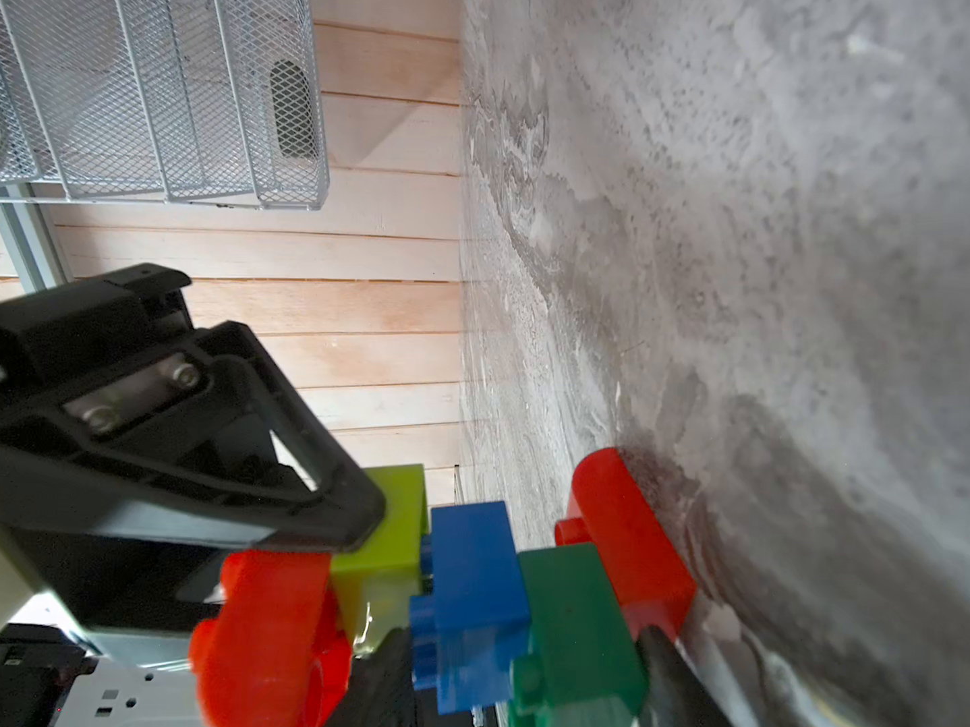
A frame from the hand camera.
open gripper how much for the blue brick at (471, 619)? Use centimetres. Just the number.
Answer:
2.4
i need the depth for the blue brick at (471, 619)
Use centimetres. Just the number.
Answer:
8.8
Not the pixel distance, the real one: how far is the blue brick at (471, 619) from the lime green brick at (372, 574)? Use centimetres. Just the number.
Answer:
2.5
